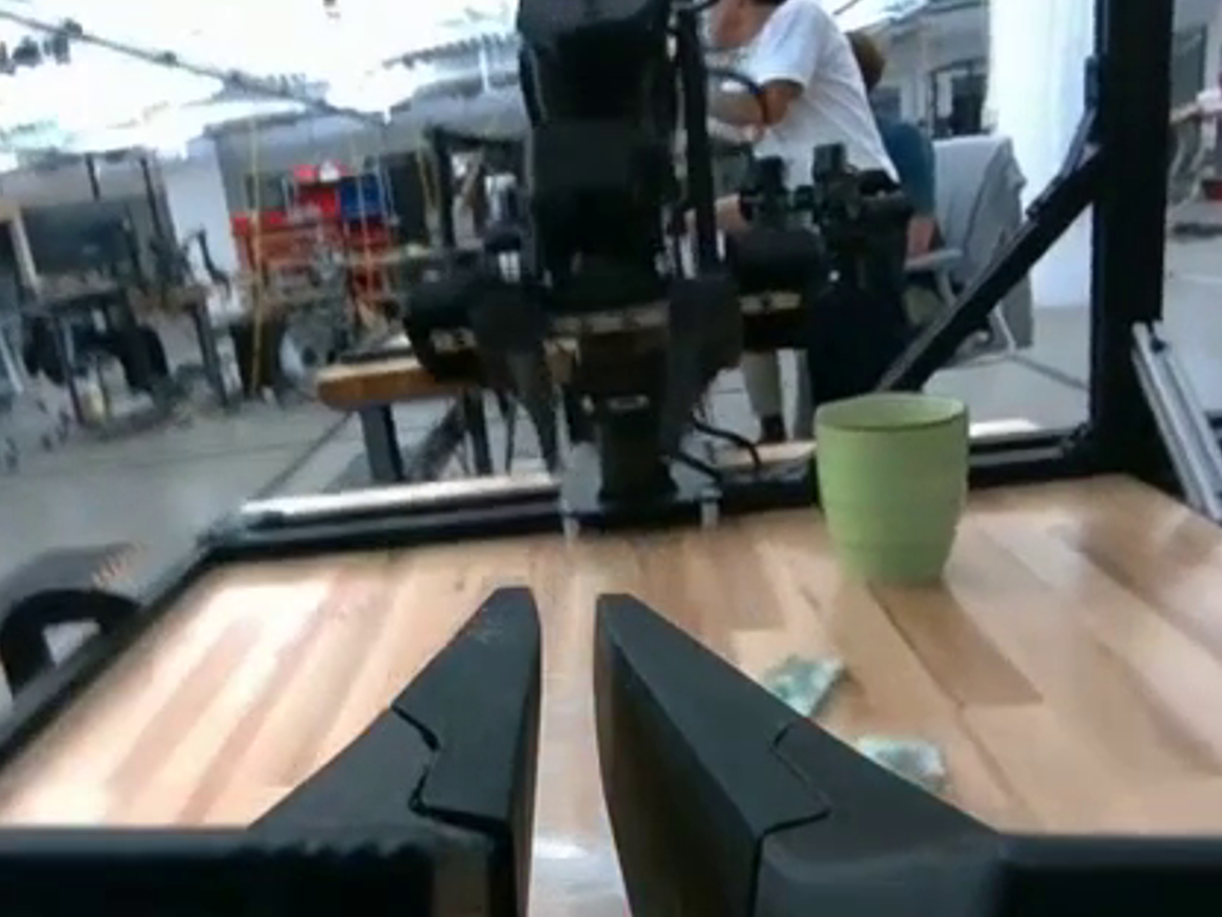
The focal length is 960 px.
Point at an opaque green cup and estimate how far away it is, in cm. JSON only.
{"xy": [888, 436], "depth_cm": 55.6}
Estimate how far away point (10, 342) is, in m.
4.804
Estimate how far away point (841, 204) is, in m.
1.661
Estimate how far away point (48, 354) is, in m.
4.971
